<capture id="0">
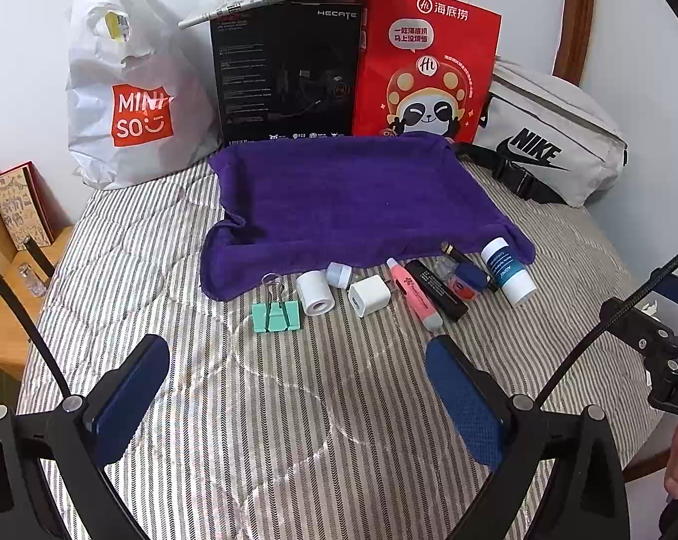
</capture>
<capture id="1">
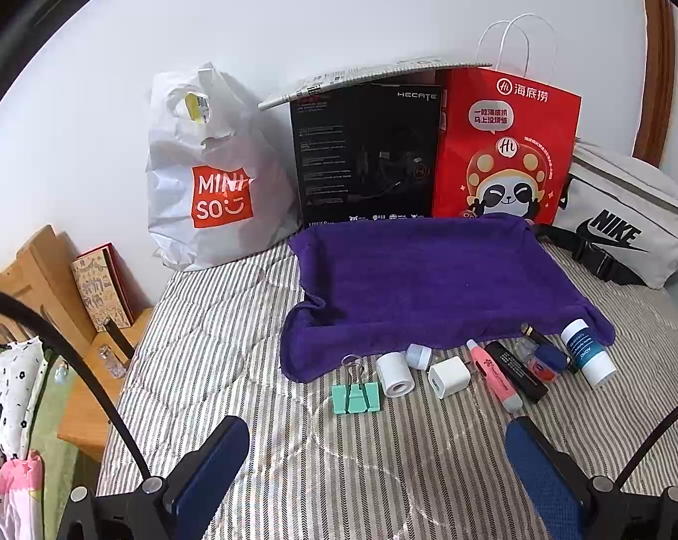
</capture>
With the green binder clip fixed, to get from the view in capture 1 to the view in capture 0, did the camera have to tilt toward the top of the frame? no
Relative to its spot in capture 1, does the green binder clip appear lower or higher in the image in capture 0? higher
